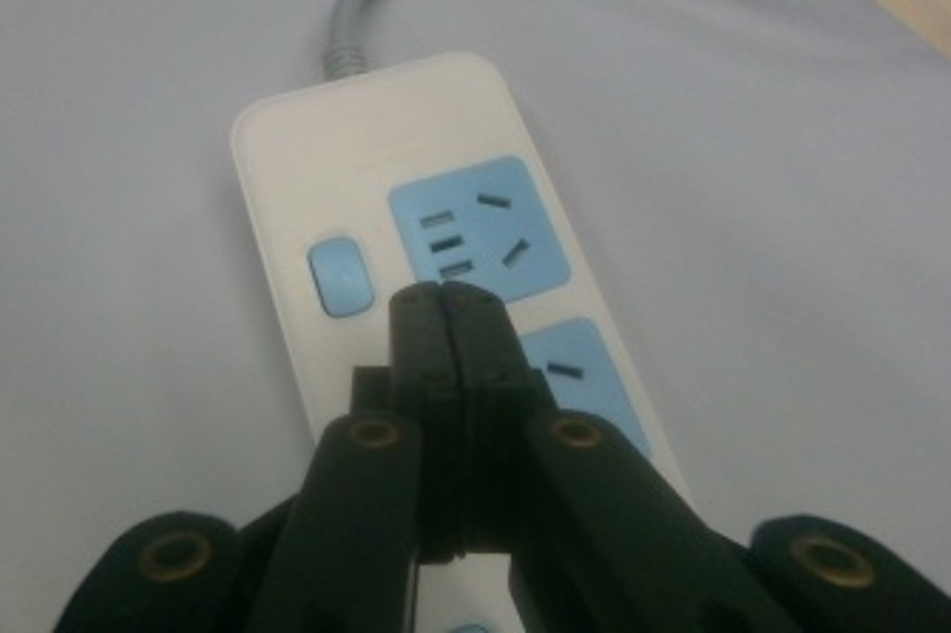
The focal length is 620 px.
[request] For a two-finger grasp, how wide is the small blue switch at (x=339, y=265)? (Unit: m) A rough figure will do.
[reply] 0.01
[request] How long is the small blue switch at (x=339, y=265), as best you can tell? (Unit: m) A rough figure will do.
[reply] 0.02
